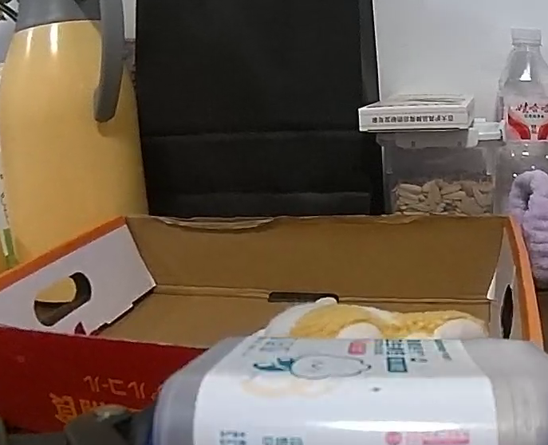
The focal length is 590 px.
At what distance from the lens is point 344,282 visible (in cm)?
46.3

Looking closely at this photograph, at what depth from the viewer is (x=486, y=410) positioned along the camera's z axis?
0.274 ft

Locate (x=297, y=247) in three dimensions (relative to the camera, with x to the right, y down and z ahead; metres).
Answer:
(0.019, 0.020, 0.468)

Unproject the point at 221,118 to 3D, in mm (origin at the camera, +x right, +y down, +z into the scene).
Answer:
(-56, -107, 608)

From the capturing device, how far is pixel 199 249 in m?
0.498

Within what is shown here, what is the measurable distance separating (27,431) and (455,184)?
416 millimetres

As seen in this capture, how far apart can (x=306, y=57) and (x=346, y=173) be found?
12.0cm

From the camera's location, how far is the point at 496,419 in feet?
0.270

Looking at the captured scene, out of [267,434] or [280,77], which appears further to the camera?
[280,77]

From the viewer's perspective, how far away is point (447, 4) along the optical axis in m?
0.610

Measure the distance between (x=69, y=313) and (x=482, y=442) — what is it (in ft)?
1.267

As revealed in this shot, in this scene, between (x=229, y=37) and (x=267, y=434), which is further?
(x=229, y=37)

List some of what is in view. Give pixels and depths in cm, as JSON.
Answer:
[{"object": "labelled pack", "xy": [370, 432], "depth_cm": 8.5}]

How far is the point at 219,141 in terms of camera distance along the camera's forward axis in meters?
0.611

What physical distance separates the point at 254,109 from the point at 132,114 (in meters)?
0.127

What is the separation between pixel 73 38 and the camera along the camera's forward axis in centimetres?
48.5

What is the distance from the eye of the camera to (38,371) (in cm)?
28.8
